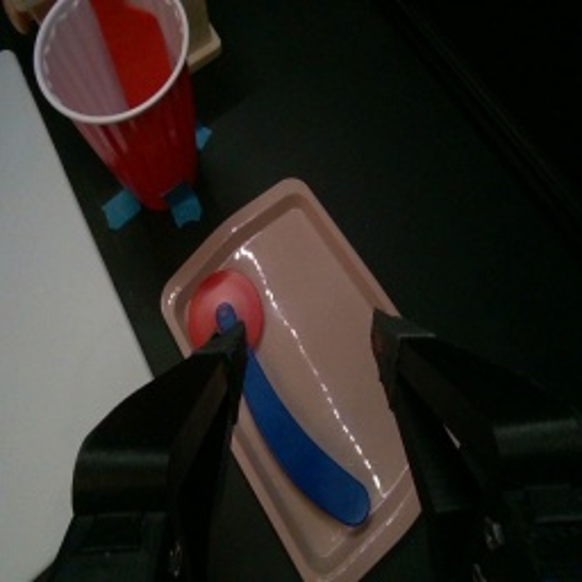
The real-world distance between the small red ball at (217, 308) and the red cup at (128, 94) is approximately 138 mm.
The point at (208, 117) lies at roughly 331 mm from the camera.
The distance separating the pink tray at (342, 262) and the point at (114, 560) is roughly 237 mm.
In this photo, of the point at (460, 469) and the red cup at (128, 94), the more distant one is the red cup at (128, 94).
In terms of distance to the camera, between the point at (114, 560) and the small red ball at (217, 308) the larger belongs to the small red ball at (217, 308).
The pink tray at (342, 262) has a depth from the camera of 285 mm.
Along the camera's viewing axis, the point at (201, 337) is 261 mm out.
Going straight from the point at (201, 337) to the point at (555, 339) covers 269 mm.
